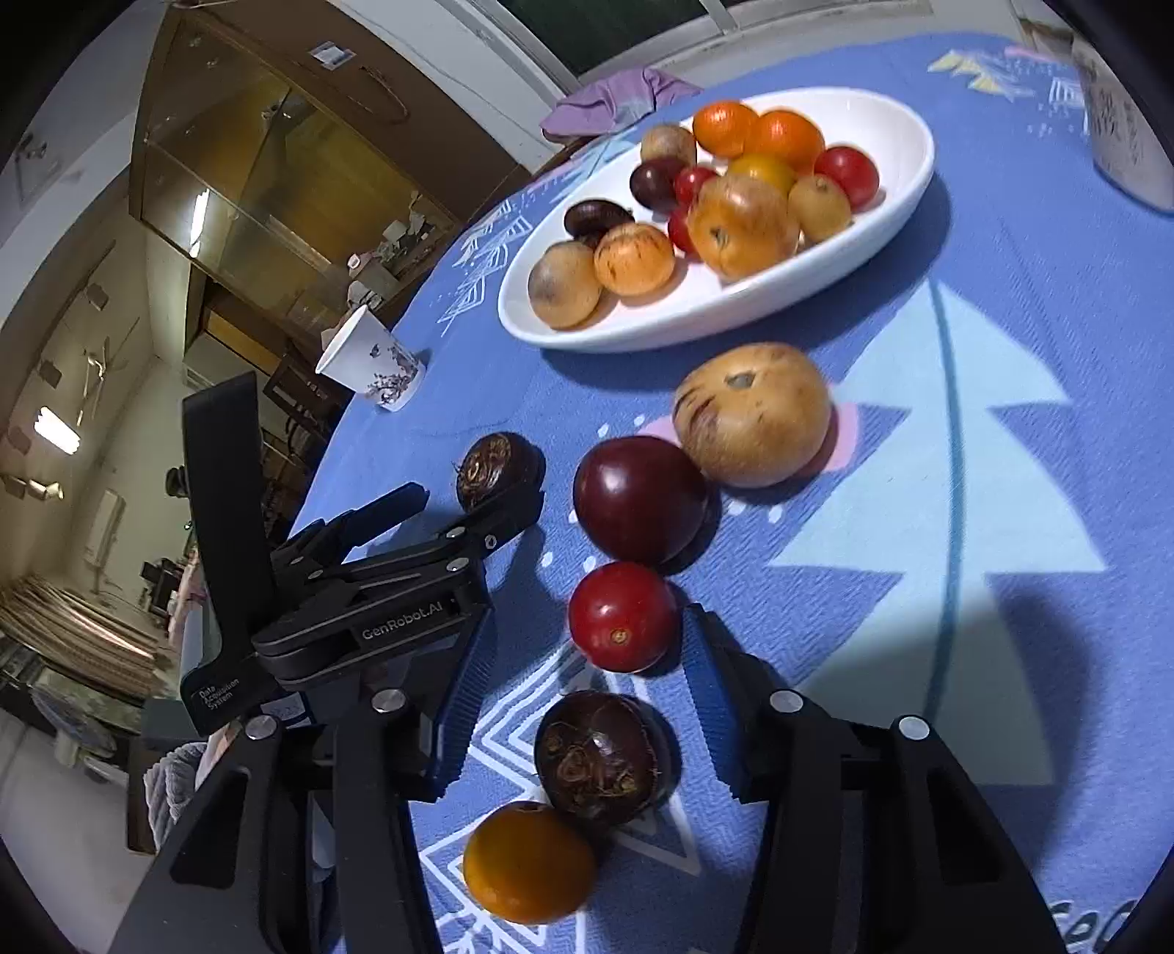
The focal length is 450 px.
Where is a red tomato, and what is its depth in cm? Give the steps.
Location: (622, 615)
Endpoints: (595, 570), (654, 665)
Apparent span = √((654 − 595)² + (665 − 570)²) = 112 px
Real span ≈ 3.0 cm
Depth = focal length × real span ÷ apparent span = 450 × 3.0 ÷ 112 = 12.1 cm
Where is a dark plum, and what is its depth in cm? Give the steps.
Location: (640, 500)
Endpoints: (590, 449), (687, 546)
Apparent span = √((687 − 590)² + (546 − 449)²) = 137 px
Real span ≈ 4.0 cm
Depth = focal length × real span ÷ apparent span = 450 × 4.0 ÷ 137 = 13.1 cm
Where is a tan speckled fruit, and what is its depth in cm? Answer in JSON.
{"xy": [753, 415], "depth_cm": 10.9}
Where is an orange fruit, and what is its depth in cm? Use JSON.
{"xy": [529, 861], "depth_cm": 8.7}
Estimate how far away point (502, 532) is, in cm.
16.9
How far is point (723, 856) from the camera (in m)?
0.09
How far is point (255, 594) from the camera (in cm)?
11.5
